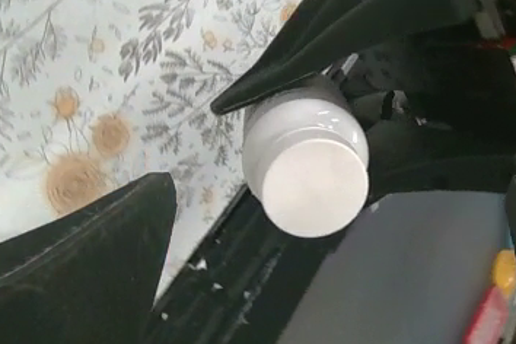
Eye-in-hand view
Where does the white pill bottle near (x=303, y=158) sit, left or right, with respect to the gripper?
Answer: left
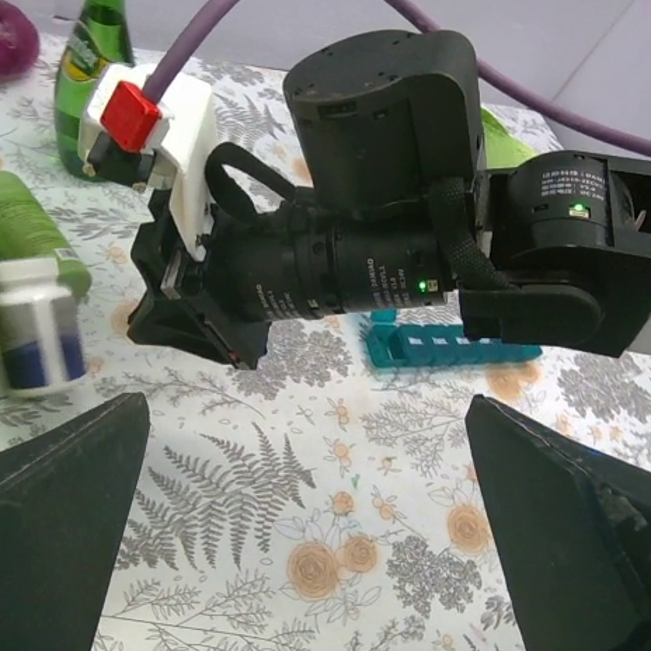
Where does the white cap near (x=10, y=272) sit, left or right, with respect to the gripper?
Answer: left
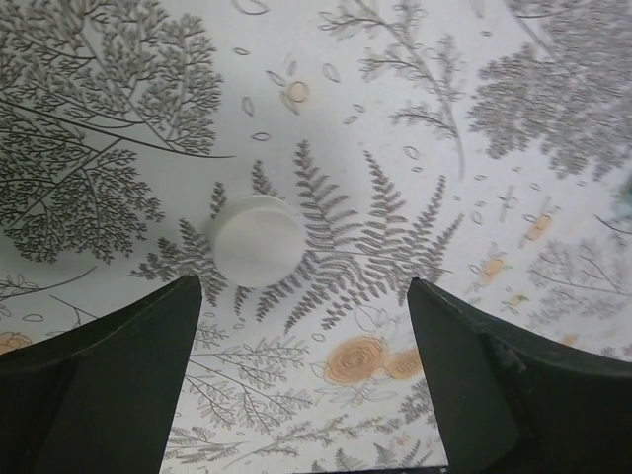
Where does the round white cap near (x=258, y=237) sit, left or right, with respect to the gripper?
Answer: left
